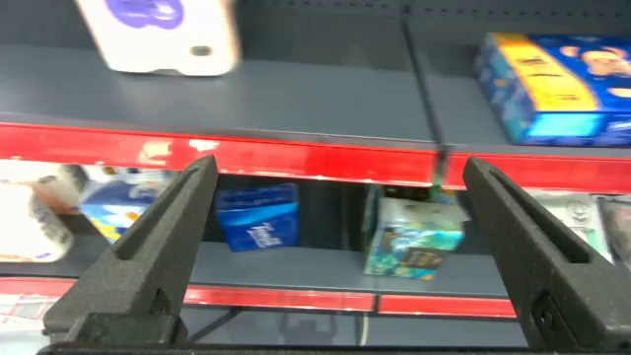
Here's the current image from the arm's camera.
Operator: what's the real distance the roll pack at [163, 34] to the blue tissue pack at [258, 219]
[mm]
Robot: 364 mm.
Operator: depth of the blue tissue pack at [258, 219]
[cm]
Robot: 62.3 cm.
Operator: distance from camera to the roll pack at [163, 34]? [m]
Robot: 0.356 m.
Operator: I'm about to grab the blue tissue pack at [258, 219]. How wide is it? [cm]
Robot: 14.7 cm.
